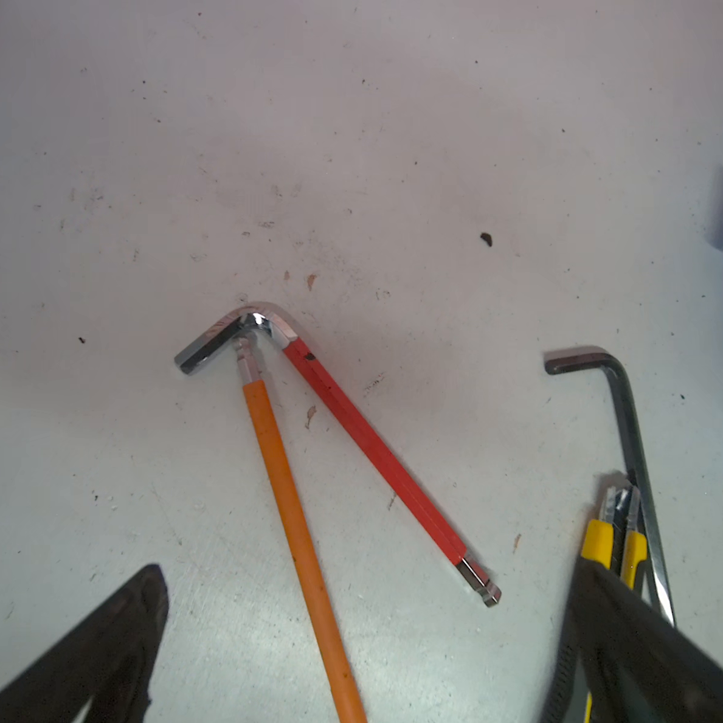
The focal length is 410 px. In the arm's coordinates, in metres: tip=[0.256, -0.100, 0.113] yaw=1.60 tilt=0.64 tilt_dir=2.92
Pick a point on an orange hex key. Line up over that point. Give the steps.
Orange hex key: at (283, 481)
Where the gripper would land: (321, 507)
Error right in the image ≈ -0.019 m
Error up in the image ≈ 0.013 m
Image right, in the arm's axes = (cos(yaw), sin(yaw)) = (cos(1.60), sin(1.60)) = (-0.029, 1.000)
Image up, in the arm's axes = (-sin(yaw), cos(yaw)) = (-1.000, -0.029)
Move = error right · image right + error up · image up = -0.019 · (-0.029, 1.000) + 0.013 · (-1.000, -0.029) = (-0.012, -0.019) m
New position = tip + move = (0.256, -0.100) + (-0.012, -0.019) = (0.244, -0.119) m
Distance to move = √((-0.012)² + (-0.019)²) = 0.022 m
Lined up before the move (within 0.02 m)? 0.022 ≥ 0.02, so no
